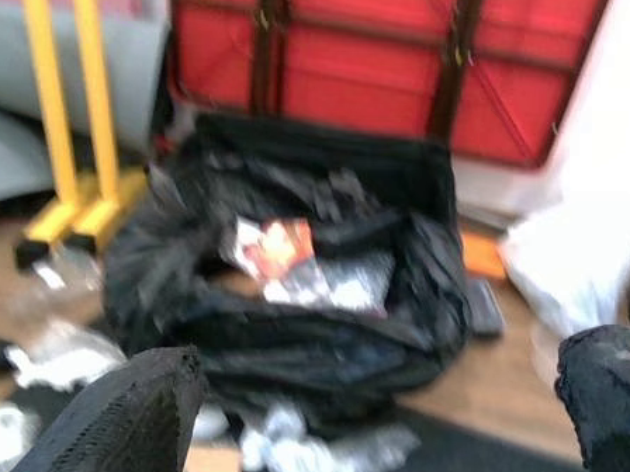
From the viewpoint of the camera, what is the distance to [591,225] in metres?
1.05

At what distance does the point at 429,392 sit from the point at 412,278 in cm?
20.1

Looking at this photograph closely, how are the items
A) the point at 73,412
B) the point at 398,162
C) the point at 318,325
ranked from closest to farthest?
the point at 73,412
the point at 318,325
the point at 398,162

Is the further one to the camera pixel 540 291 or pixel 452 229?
pixel 540 291

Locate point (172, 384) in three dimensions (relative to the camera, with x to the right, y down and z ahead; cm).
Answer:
(-2.2, 2.3, 8.7)

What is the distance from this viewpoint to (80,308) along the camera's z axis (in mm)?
991

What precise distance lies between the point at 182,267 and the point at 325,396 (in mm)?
258

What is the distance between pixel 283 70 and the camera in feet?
4.02

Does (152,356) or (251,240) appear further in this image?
(251,240)

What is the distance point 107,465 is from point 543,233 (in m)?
1.15

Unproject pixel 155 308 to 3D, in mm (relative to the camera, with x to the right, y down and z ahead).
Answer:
(-205, 94, 739)

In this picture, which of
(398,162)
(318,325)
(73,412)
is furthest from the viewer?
(398,162)

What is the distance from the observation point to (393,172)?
98.3cm

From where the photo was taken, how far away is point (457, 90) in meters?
1.12

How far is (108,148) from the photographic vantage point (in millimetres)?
1151

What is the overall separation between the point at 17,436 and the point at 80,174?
60.9 cm

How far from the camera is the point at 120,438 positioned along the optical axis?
7.1cm

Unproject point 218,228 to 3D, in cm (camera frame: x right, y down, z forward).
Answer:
(-15.0, -1.1, 89.8)

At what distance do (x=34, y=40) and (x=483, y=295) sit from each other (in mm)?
926

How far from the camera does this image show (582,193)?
113.2cm

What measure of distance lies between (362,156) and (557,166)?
50.9cm

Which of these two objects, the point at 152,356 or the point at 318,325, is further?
the point at 318,325

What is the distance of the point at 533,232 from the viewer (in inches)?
44.49
